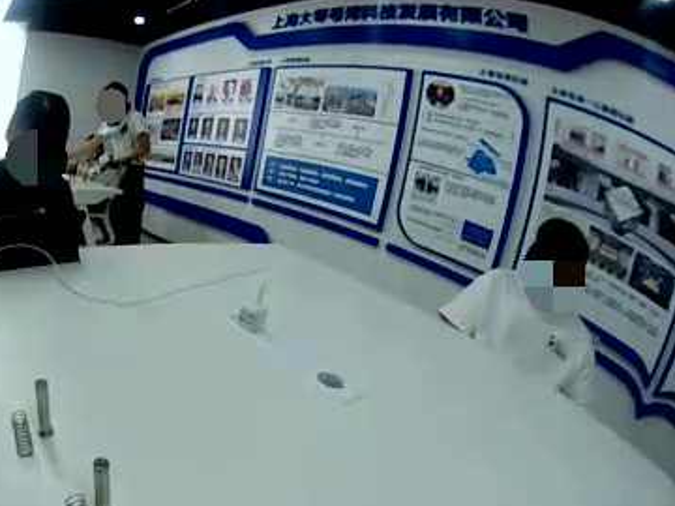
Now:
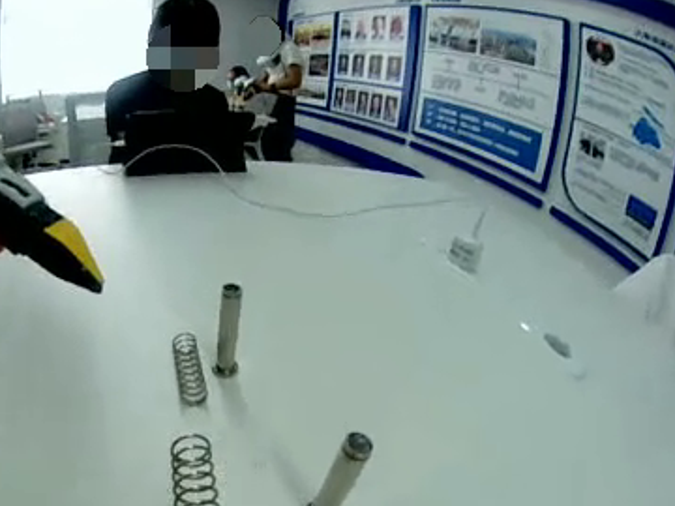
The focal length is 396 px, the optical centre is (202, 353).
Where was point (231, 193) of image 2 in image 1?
[62, 285]
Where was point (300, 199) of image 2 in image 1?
[120, 286]
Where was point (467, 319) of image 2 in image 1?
[241, 374]
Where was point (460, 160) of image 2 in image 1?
[299, 211]
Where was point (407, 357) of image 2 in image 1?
[178, 410]
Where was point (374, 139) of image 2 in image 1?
[218, 199]
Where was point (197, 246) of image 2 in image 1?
[31, 340]
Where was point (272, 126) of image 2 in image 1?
[119, 197]
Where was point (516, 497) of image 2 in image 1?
[257, 496]
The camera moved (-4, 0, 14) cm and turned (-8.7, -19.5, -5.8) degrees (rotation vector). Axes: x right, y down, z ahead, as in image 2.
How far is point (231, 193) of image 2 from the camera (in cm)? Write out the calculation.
In image 1: (62, 285)
Lens distortion: too large to triangulate
Depth by eye ≈ 56.0 cm
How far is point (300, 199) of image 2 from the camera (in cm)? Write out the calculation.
In image 1: (120, 286)
Lens distortion: too large to triangulate
Depth by eye ≈ 56.1 cm
